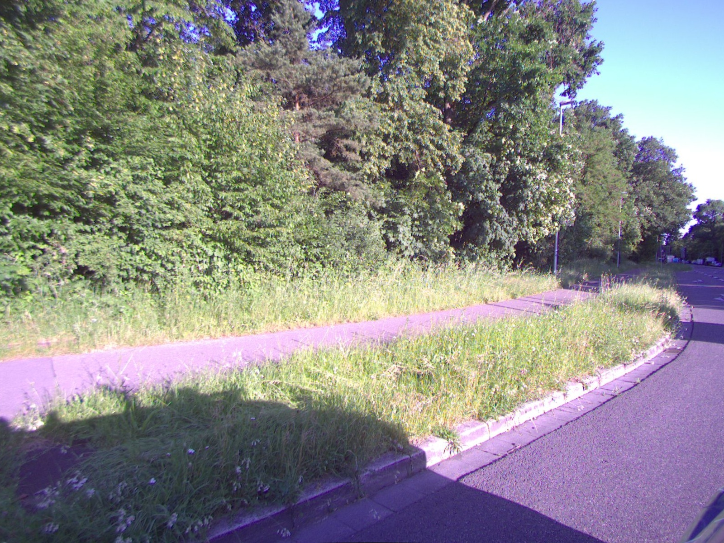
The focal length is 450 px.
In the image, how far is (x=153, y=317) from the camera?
7085 millimetres

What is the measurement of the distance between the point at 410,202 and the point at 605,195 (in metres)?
46.2

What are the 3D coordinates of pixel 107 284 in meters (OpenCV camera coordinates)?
(-4.32, 0.21, 7.72)

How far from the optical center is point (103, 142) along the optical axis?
7743 millimetres

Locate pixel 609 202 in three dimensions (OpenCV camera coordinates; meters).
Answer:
(25.23, -6.72, 45.14)

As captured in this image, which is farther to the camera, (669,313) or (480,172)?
(480,172)

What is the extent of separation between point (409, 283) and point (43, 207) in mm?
8077

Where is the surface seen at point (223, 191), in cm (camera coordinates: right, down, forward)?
(-291, -162, 948)

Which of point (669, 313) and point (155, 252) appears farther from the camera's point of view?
point (669, 313)

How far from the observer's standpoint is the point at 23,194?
22.3 ft

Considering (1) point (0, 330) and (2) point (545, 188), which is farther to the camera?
(2) point (545, 188)

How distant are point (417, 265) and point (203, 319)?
282 inches

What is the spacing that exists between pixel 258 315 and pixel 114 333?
7.93 ft

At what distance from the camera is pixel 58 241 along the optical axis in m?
7.12

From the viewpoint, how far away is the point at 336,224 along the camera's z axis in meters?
12.3

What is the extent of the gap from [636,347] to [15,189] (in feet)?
31.0

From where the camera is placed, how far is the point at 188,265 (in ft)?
28.3

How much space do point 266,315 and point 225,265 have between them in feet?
4.64

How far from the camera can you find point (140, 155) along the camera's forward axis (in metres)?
8.02

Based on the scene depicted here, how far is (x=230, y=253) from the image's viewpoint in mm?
9133

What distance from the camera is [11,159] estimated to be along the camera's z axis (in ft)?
24.6

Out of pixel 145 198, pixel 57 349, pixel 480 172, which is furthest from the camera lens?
pixel 480 172

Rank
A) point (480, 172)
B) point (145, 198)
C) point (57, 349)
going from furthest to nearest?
point (480, 172) > point (145, 198) > point (57, 349)
